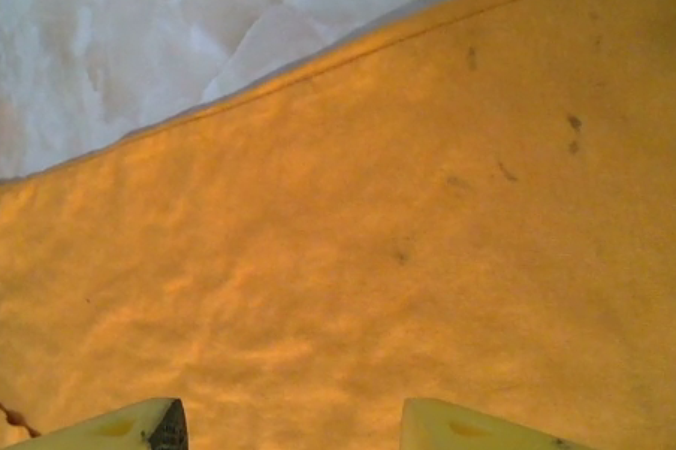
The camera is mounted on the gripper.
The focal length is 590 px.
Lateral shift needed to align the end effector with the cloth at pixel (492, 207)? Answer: Right 5.9 cm
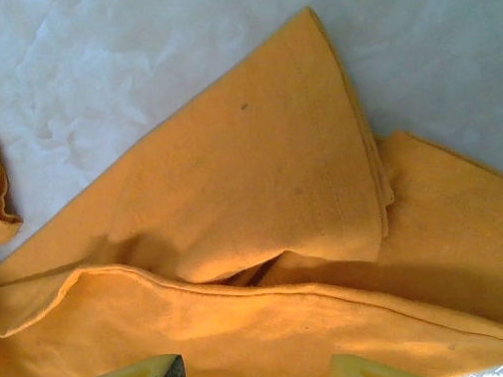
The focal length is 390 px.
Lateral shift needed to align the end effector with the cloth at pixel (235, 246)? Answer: Left 0.8 cm
